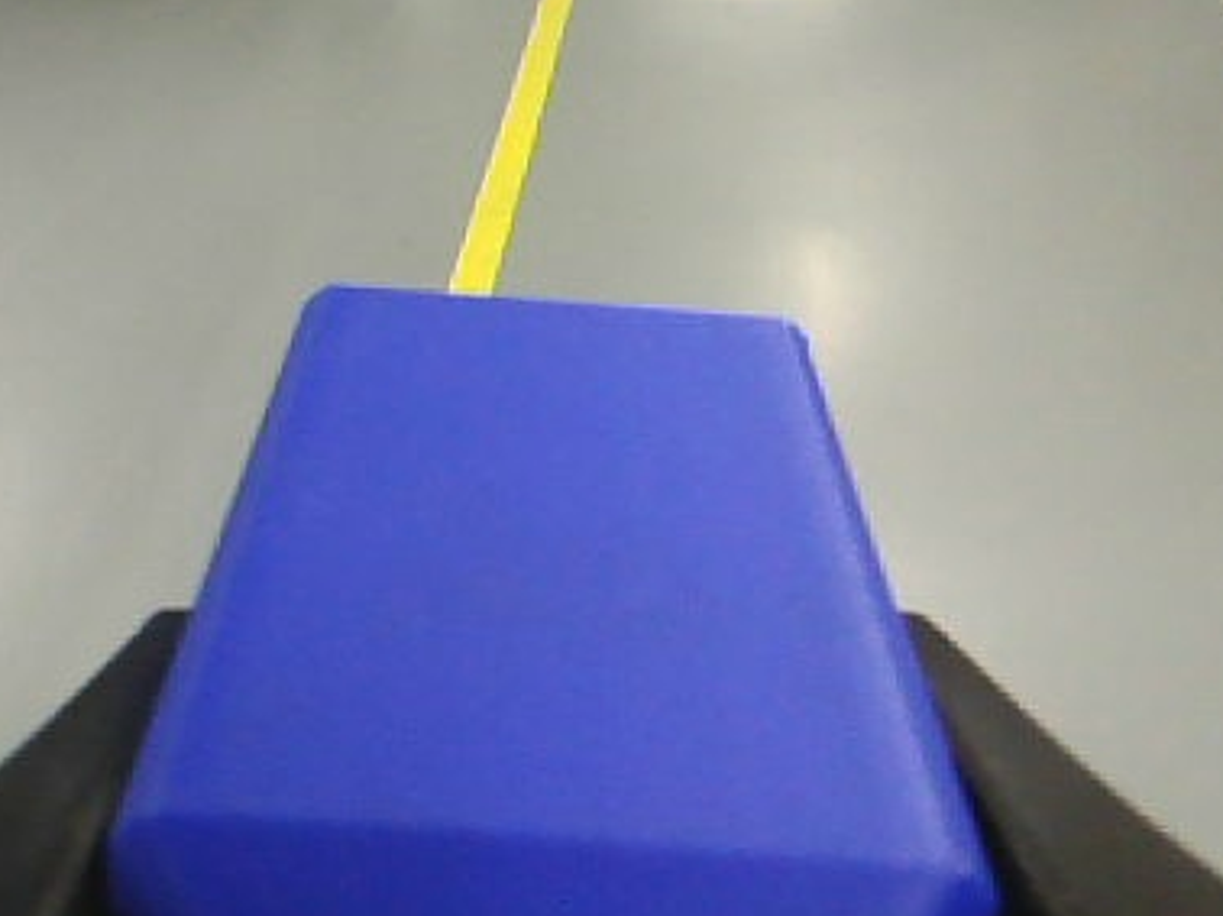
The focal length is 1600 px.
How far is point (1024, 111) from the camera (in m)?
2.535
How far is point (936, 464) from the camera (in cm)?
178.2
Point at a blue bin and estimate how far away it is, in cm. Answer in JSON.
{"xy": [548, 516], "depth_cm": 12.5}
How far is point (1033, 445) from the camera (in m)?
1.825
